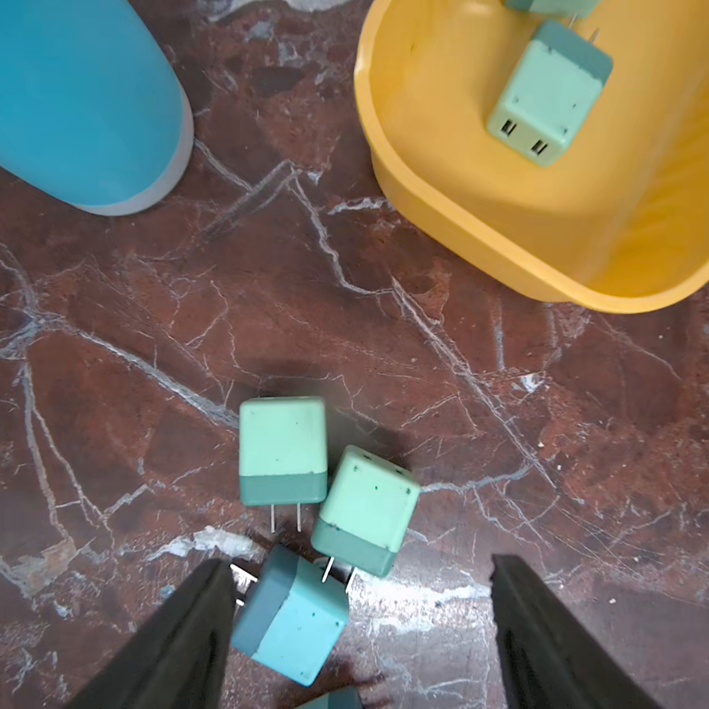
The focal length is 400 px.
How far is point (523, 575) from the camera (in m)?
0.083
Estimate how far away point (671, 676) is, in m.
0.223
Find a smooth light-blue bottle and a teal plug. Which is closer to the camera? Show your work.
Smooth light-blue bottle: pixel (50, 82), depth ≈ 12.9 cm
Teal plug: pixel (562, 72), depth ≈ 18.5 cm
Comparison: 12.9 < 18.5
Closer: smooth light-blue bottle
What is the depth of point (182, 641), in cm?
7.1
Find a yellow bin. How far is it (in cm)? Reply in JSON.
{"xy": [613, 230], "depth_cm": 21.3}
